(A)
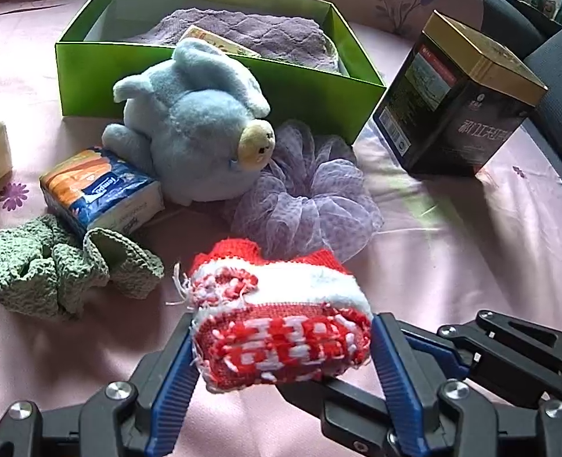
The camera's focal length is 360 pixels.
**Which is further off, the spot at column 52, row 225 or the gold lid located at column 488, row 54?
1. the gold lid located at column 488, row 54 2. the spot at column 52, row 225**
1.

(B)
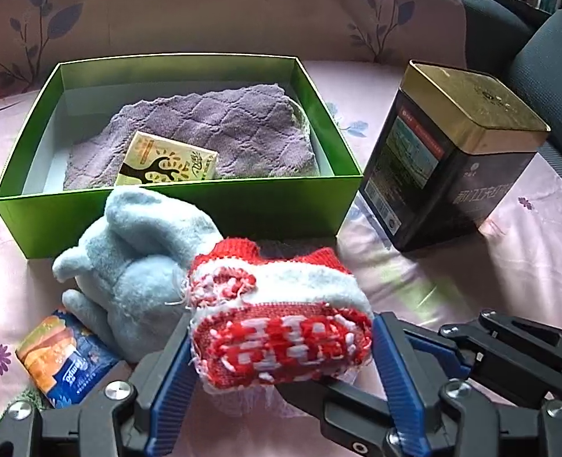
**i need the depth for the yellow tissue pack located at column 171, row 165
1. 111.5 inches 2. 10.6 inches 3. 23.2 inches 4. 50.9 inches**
2.

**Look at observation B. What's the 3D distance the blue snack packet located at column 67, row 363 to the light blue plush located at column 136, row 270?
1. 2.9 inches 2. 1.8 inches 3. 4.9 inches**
1.

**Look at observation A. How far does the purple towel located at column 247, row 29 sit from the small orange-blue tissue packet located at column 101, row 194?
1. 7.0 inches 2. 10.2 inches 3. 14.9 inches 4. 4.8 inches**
2.

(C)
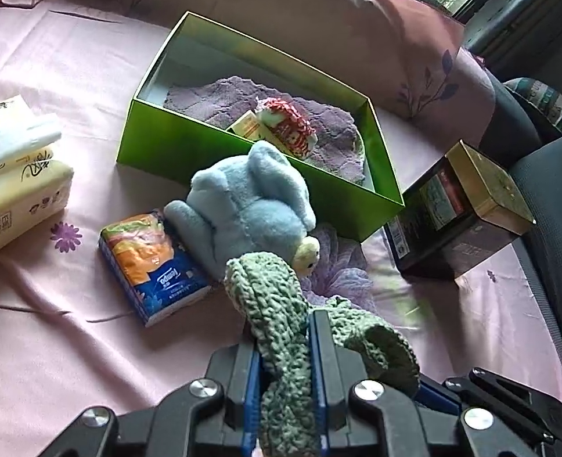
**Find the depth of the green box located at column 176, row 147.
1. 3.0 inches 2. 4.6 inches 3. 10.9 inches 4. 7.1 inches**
3.

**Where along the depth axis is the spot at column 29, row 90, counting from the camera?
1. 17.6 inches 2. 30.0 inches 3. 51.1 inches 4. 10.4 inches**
4.

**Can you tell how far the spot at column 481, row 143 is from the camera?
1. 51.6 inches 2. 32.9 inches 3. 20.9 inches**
2.

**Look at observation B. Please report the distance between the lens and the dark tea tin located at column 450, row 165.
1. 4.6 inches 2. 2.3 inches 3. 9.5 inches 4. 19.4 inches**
3.

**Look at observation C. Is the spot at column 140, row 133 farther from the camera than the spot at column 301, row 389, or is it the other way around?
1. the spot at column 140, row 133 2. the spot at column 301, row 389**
1.

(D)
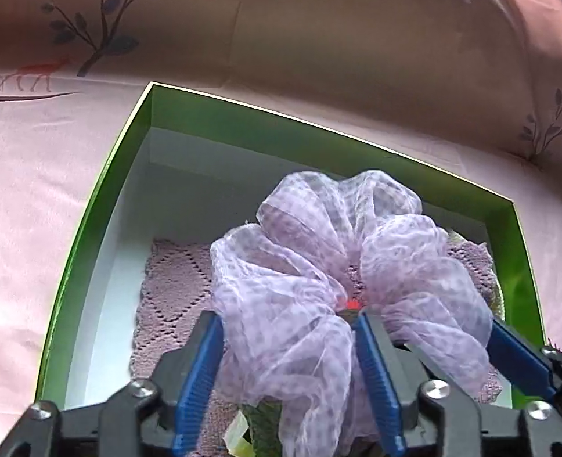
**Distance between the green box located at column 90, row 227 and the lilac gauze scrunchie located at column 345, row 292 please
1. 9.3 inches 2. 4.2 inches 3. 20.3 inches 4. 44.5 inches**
2.

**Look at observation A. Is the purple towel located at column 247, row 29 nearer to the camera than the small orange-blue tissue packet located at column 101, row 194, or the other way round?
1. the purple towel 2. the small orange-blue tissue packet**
2.

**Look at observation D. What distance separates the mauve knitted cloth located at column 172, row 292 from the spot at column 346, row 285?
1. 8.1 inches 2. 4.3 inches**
2.

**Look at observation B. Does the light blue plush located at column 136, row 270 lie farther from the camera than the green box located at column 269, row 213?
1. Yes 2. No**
2.

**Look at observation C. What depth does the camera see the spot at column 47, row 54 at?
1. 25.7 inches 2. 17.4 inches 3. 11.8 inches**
3.

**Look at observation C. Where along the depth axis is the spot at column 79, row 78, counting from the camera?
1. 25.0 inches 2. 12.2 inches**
2.

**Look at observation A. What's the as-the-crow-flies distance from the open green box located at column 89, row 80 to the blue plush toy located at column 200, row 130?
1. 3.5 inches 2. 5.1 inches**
2.

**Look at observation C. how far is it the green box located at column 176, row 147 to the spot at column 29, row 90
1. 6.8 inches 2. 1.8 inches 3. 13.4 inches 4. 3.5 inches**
1.

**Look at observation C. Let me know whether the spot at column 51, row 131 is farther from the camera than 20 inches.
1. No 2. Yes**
1.

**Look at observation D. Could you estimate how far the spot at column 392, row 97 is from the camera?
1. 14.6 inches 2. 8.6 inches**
1.

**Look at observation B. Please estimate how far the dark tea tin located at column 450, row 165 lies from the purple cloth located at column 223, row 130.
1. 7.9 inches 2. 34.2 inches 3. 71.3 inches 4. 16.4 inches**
1.

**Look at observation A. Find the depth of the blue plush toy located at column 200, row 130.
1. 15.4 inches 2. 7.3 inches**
2.

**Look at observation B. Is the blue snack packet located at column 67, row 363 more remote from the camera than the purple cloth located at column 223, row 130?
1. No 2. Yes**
1.

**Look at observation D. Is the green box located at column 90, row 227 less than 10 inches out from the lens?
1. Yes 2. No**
1.

